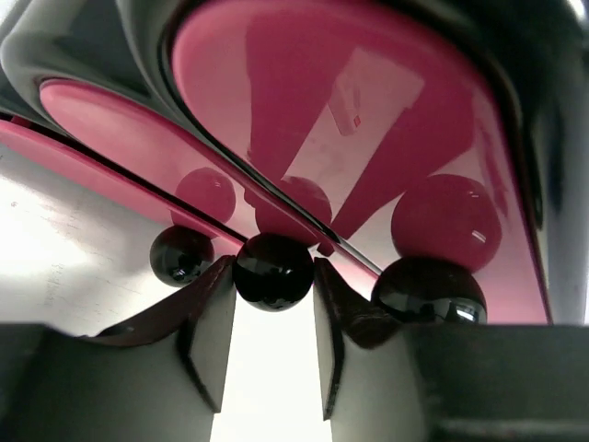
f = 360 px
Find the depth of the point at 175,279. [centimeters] 16.5 centimeters
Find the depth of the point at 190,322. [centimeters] 8.1 centimeters
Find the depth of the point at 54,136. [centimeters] 11.6 centimeters
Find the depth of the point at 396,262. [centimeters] 10.4 centimeters
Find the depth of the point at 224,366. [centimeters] 12.1 centimeters
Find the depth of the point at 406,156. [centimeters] 6.7 centimeters
